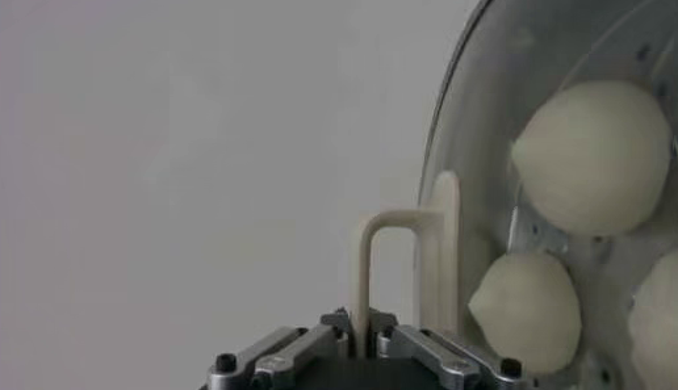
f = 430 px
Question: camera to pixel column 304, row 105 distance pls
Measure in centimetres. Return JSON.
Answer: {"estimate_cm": 50.3}

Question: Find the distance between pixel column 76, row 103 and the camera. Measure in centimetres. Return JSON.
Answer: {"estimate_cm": 48.3}

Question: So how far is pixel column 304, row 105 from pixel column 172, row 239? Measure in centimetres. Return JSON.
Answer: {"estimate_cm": 21.5}

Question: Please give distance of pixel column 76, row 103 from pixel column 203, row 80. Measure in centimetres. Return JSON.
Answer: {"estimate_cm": 14.2}

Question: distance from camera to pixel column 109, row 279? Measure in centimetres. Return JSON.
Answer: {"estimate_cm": 48.2}

